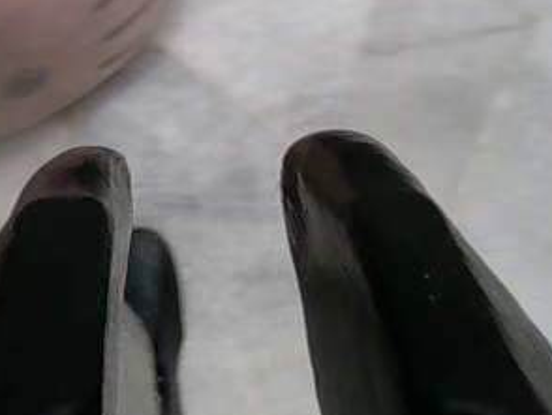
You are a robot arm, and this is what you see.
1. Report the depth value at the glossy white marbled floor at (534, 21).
64.8 cm
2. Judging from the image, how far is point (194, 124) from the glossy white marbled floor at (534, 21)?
29.4 cm
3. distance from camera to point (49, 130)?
61.3 cm
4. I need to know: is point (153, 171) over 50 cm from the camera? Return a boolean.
true
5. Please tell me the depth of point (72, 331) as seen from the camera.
6.2 cm
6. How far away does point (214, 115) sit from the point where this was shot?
62.3 cm
